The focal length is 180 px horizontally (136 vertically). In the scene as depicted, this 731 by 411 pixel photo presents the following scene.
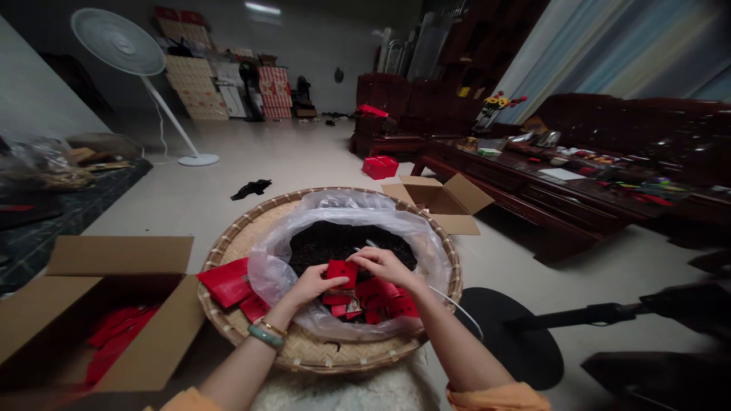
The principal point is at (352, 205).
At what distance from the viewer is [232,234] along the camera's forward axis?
0.549 meters

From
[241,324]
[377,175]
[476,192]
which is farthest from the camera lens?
[377,175]

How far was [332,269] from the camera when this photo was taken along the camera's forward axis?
0.364 metres

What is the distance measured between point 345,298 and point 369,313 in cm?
7.4

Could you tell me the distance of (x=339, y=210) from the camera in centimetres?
47.8

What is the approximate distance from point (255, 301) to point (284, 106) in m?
5.399

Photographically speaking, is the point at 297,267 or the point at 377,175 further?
the point at 377,175

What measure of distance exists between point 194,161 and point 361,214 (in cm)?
227.7

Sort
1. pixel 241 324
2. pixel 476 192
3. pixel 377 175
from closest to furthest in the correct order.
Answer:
pixel 241 324 < pixel 476 192 < pixel 377 175

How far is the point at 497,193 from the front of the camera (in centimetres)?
128.2

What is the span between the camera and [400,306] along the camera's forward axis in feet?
1.329

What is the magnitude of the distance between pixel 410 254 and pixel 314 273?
12.19 inches

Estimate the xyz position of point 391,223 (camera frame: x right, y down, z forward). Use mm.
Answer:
(109, 68, 502)

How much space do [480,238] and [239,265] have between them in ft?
4.815

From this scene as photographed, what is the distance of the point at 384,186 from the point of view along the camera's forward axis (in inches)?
47.07

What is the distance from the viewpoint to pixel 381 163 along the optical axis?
1803mm

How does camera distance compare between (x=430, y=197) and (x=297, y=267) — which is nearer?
(x=297, y=267)

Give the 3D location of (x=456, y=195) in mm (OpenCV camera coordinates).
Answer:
(649, -81, 1115)

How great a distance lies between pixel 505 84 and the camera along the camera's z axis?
96.19 inches

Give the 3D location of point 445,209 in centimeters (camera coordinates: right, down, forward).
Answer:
(63.6, 4.1, 122.1)

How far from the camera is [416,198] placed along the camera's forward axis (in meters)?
1.535

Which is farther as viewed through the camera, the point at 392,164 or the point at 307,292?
the point at 392,164

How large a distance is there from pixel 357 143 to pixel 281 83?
127.44 inches
